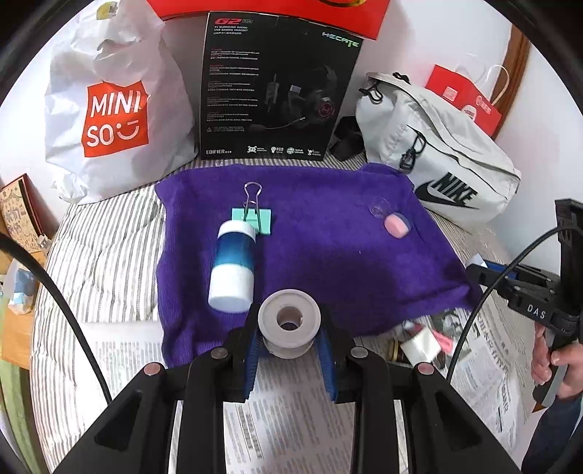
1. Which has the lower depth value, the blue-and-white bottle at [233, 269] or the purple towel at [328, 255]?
The blue-and-white bottle is in front.
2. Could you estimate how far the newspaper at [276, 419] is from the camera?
13.9 centimetres, roughly.
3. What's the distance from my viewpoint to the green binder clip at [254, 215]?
Estimated at 23.1 centimetres.
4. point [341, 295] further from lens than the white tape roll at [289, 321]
Yes.
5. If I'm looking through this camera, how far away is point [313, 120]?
Close to 30.0 centimetres.
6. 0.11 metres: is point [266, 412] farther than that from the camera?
Yes.
